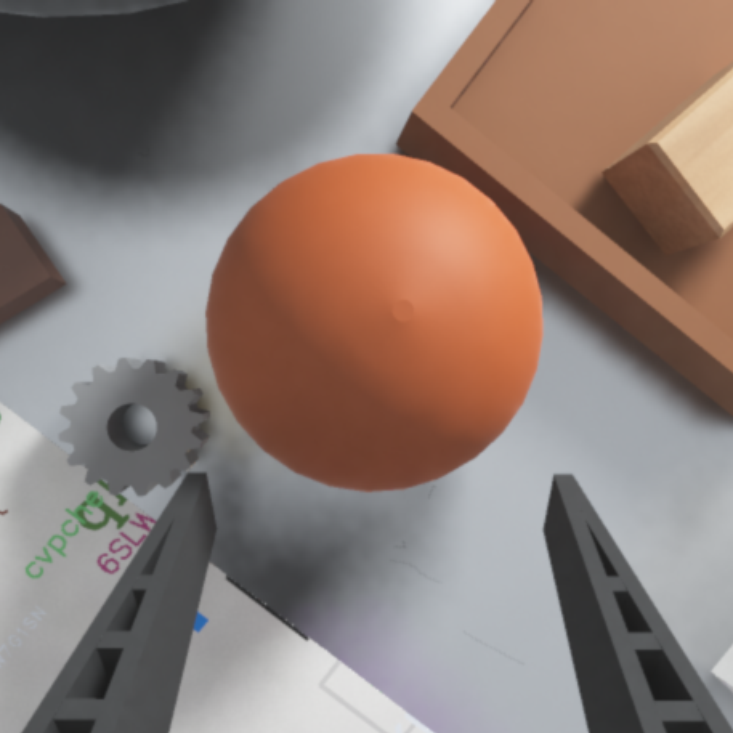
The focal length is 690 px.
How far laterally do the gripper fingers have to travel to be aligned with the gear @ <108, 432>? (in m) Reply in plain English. Maybe 0.060 meters left.
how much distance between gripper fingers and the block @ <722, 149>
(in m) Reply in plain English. 0.112 meters, roughly.
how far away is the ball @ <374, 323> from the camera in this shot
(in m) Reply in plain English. About 0.108 meters from the camera.
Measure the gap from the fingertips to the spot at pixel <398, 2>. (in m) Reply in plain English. It's 0.127 meters.
